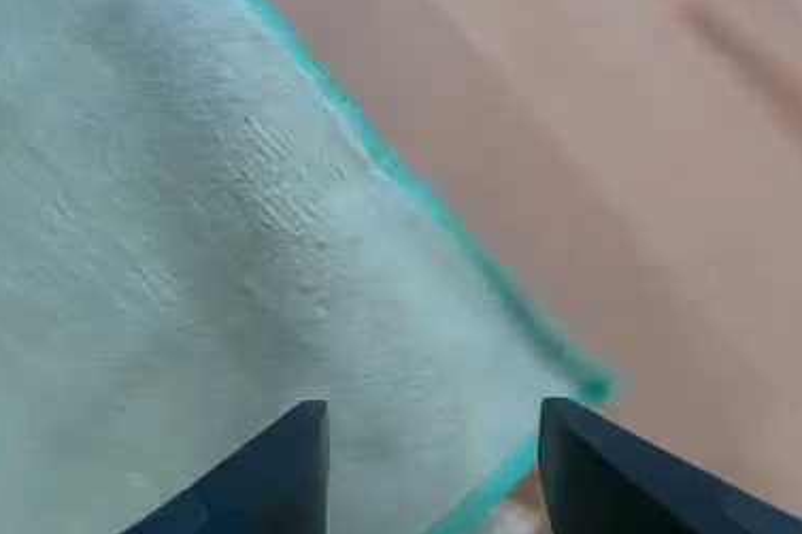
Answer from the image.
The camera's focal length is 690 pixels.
In the approach direction, what's the distance between the fingertips and the towel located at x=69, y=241?
(A) 8.9 centimetres (B) 6.0 centimetres
A
Left or right: which way must the jaws travel to line up with the towel?
(A) left (B) right
A
in gripper frame, up/down to the towel, in cm?
0.7 centimetres up
